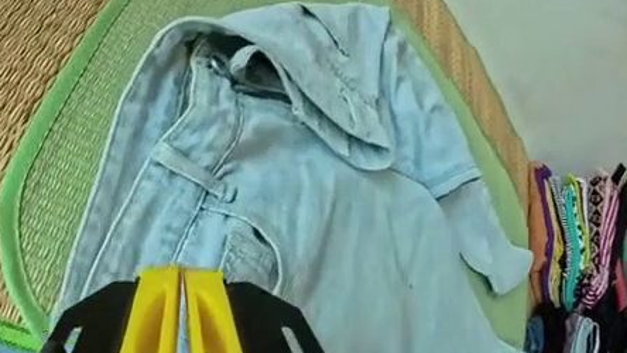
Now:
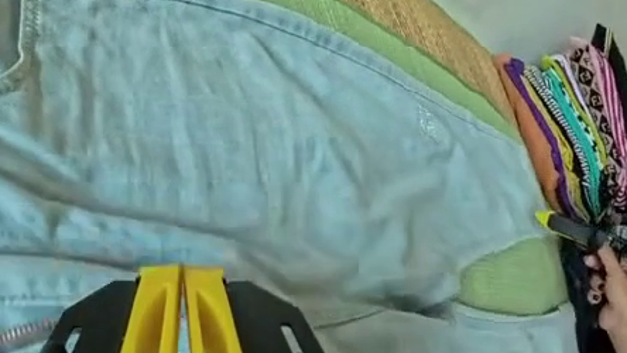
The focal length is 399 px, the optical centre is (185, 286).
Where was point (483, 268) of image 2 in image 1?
[469, 263]
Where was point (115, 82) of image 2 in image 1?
[318, 28]
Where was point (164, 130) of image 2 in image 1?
[333, 63]
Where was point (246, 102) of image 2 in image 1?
[371, 76]
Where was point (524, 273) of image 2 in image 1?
[496, 297]
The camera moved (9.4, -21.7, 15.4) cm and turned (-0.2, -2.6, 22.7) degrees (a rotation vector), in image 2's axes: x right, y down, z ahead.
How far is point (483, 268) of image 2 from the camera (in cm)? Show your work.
In image 1: (469, 263)
Lens distortion: too large to triangulate
Depth ≈ 42.6 cm
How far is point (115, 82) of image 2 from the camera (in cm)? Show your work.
In image 1: (318, 28)
Lens distortion: too large to triangulate
Depth ≈ 25.0 cm
